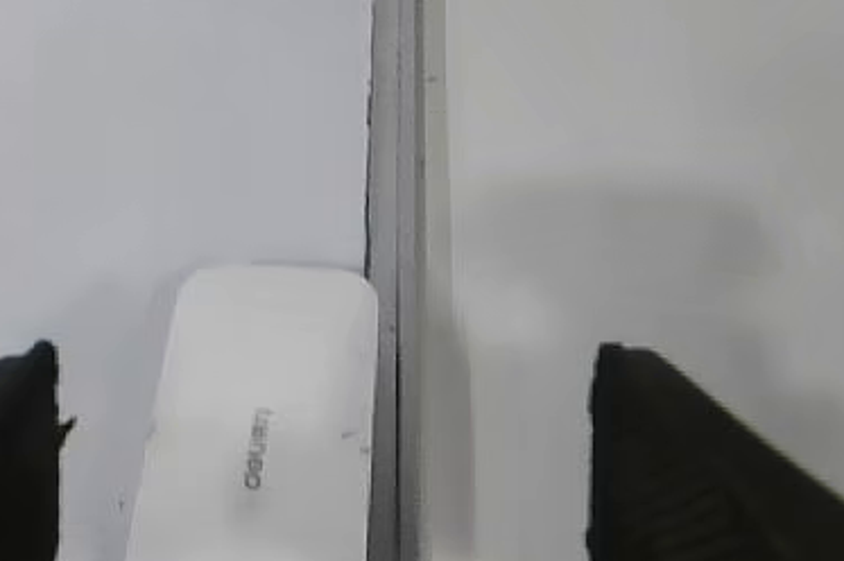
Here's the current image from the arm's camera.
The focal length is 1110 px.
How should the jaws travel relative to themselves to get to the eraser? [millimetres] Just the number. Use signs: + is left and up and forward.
17, -124, 135

